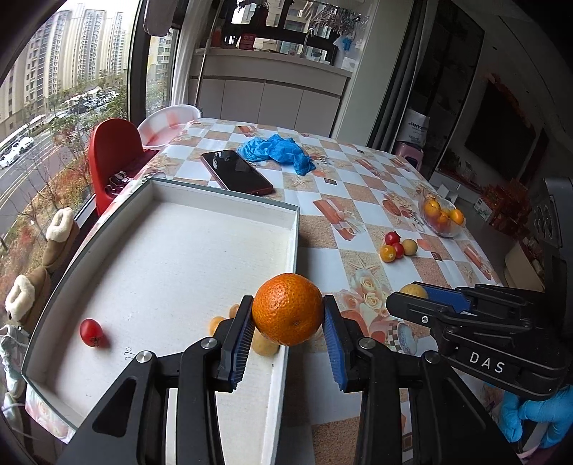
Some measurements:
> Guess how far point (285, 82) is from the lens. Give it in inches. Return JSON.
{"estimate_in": 49.7}
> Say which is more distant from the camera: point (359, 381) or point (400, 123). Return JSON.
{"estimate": "point (400, 123)"}
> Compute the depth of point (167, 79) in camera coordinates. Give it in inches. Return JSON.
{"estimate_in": 44.3}
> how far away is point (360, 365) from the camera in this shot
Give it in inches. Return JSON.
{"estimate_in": 2.8}
